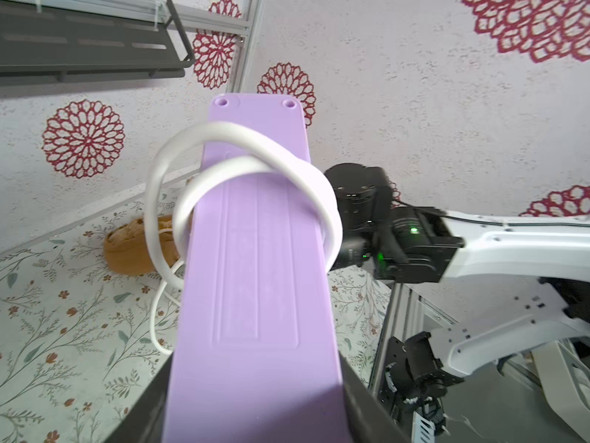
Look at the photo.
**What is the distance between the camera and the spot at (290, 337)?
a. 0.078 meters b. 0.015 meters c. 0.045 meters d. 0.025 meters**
a

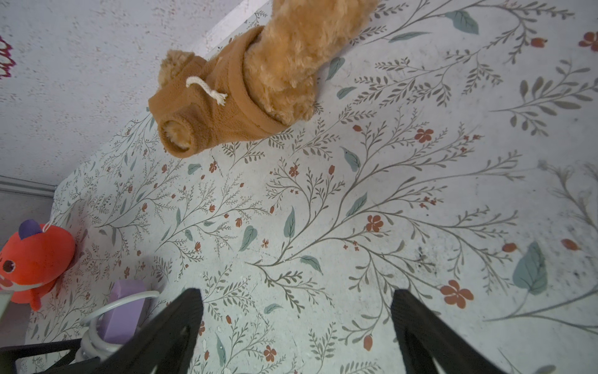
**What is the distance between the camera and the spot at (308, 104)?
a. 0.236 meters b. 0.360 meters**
a

